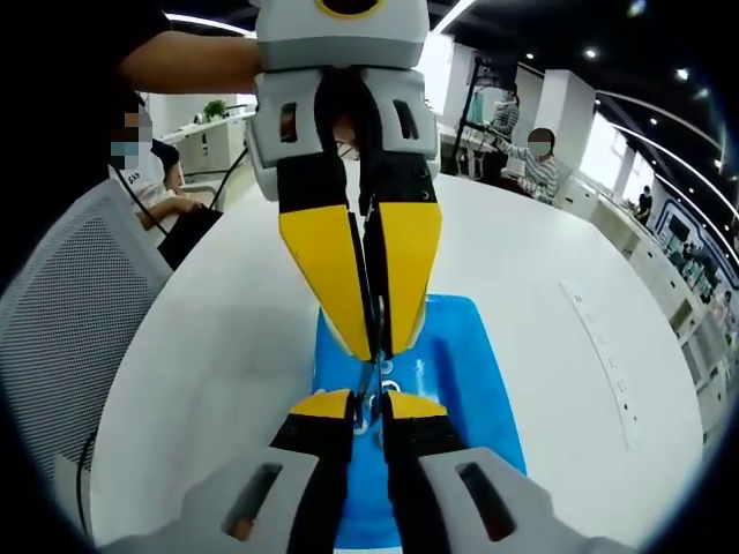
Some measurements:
How far off is the surface at (395, 226) from whoever took this picture?
72 mm from the camera.
How far back from the lens is the surface at (323, 244)?
Roughly 68 mm from the viewpoint.
how far away is the surface at (319, 416) from the camera in this shot
The surface at (319, 416) sits about 79 mm away.
From where this photo was taken, how far away is the surface at (471, 129)?
Close to 1718 mm.
Need depth of the surface at (204, 260) from the camera.
Looks like 264 mm.
What's the distance between the surface at (323, 244) and the surface at (395, 226)?
22 mm
Estimate, in the real 3D scene, the distance from the surface at (194, 426) to the surface at (204, 260).
roughly 211 mm
